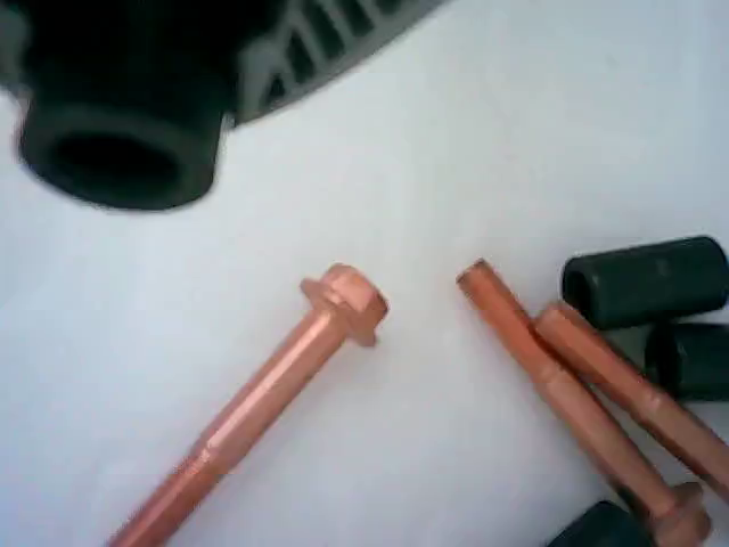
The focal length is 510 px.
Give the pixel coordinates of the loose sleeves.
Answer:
(645,279)

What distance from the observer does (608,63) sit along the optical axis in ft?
0.730

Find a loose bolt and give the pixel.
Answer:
(262, 399)

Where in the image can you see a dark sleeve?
(113,155)
